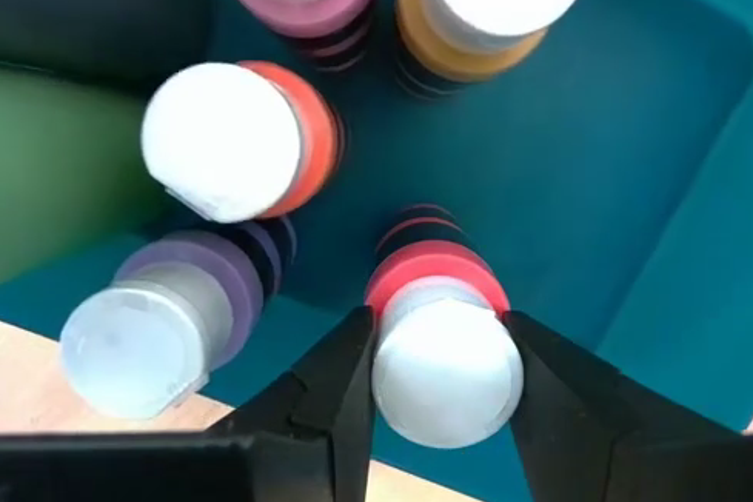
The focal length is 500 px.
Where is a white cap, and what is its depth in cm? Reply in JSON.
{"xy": [222, 137], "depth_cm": 8.3}
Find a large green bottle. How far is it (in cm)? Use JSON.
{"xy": [23, 182], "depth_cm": 9.1}
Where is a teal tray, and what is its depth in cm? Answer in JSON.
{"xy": [653, 174], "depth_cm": 19.3}
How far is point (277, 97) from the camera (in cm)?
8.4
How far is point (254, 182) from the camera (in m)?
0.086
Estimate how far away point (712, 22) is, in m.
0.182
